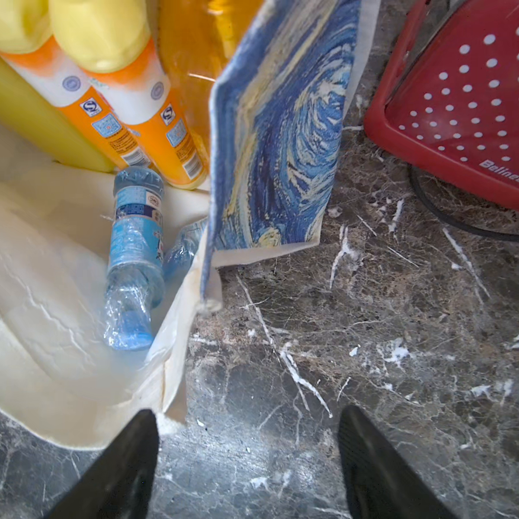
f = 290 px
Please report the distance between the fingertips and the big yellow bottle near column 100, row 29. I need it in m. It's 0.180 metres.
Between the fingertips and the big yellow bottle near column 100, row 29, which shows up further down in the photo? In the photo, the fingertips appear further down.
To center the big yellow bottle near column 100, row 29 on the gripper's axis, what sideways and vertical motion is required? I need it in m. You'd move 0.075 metres to the left and 0.118 metres up.
